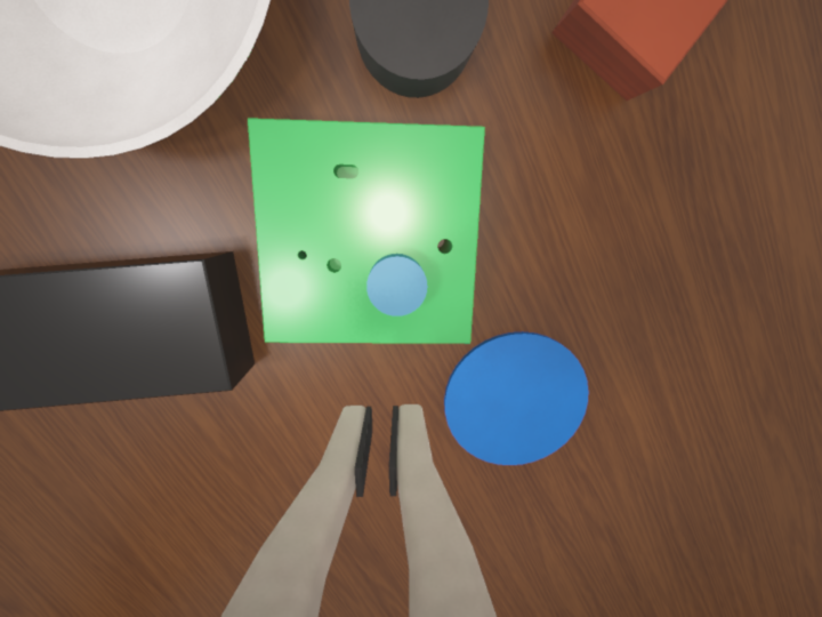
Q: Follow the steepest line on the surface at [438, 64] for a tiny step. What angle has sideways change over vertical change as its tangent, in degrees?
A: 90°
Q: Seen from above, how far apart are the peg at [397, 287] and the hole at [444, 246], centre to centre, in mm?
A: 27 mm
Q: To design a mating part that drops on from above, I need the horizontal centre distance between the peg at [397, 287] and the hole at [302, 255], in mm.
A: 45 mm
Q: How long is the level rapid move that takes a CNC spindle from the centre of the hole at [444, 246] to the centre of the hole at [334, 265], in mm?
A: 52 mm
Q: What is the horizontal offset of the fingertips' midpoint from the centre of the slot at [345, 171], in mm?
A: 87 mm
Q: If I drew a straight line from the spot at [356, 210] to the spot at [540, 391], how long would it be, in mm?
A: 148 mm
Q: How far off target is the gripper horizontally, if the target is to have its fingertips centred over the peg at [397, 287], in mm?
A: 38 mm
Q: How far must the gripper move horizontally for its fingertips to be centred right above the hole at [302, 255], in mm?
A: 62 mm
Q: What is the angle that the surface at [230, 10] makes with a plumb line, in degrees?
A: 52°
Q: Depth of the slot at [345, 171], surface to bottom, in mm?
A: 11 mm
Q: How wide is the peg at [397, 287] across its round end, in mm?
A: 26 mm
